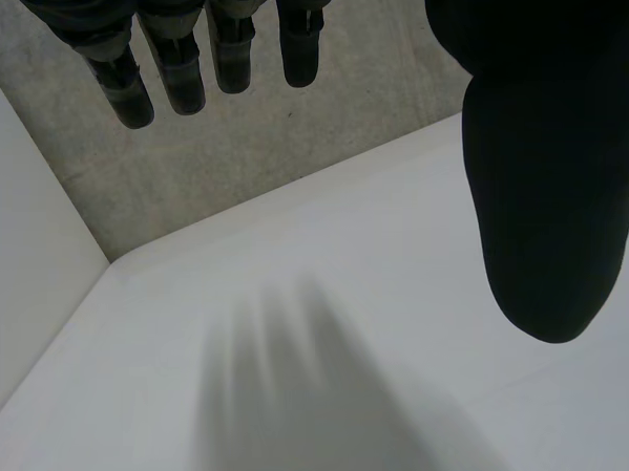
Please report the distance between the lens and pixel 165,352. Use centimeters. 31.3 cm or so.
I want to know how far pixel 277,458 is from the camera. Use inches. Roughly 7.3 in.
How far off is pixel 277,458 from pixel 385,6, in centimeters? About 64.0 cm, straight-line.
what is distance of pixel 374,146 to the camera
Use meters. It's about 0.687 m away.
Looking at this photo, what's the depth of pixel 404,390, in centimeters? The depth is 19.7 cm.
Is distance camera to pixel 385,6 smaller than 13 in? No
